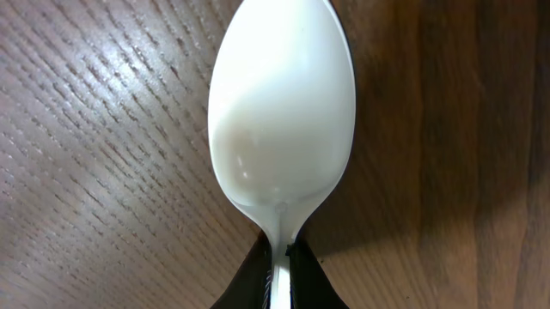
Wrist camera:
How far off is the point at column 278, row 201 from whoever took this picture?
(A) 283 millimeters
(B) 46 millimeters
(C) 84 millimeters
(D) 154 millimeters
C
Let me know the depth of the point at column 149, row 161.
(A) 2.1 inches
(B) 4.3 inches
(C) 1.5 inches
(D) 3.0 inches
D
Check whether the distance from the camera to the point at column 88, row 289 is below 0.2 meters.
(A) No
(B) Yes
B
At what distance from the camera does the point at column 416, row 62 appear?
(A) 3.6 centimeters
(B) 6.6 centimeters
B
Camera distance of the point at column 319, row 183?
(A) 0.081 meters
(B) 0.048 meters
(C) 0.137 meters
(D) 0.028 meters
A
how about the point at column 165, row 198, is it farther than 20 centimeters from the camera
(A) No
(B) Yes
A
